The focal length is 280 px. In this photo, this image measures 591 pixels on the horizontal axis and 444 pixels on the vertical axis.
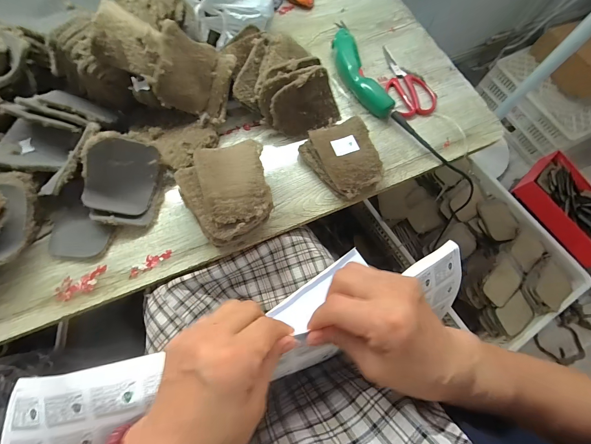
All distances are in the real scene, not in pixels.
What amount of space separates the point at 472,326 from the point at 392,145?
721mm

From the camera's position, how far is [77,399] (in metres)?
0.208

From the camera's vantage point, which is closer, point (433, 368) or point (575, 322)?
point (433, 368)

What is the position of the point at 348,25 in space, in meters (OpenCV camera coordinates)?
(0.121, -0.451, 0.639)

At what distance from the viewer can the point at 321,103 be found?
19.67 inches

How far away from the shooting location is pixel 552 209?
87.7cm

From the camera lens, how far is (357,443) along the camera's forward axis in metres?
0.194

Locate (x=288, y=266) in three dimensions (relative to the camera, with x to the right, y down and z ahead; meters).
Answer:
(-0.012, 0.073, 0.455)

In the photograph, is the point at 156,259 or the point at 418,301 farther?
the point at 156,259

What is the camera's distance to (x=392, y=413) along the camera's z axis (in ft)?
0.664

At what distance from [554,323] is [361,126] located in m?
1.033

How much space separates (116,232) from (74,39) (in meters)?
0.281

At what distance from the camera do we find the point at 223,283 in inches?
18.19

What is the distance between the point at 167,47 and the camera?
42.5 centimetres

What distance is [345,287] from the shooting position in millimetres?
205

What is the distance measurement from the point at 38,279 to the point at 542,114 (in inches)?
61.36

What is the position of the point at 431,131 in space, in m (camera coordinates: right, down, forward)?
(0.265, -0.177, 0.538)

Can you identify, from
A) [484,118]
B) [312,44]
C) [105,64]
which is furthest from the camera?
[312,44]

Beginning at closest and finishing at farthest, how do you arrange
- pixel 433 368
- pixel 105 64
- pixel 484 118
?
1. pixel 433 368
2. pixel 105 64
3. pixel 484 118

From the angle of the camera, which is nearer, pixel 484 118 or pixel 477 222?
pixel 484 118

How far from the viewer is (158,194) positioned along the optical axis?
46.3 centimetres

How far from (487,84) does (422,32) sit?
2.693 feet

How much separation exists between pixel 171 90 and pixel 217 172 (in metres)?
0.171
